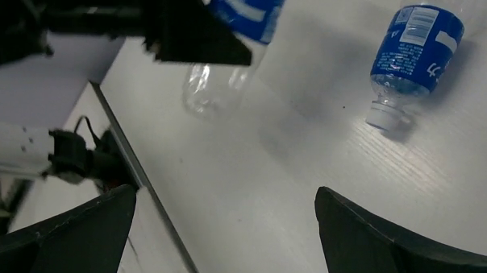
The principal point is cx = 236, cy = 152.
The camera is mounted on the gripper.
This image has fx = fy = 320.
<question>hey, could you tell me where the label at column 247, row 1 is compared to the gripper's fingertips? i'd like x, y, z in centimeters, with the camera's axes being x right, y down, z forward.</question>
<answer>(1.6, -15.2, 12.7)</answer>
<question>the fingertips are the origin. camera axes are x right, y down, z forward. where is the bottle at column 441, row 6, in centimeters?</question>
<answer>(19.4, -15.3, 13.8)</answer>
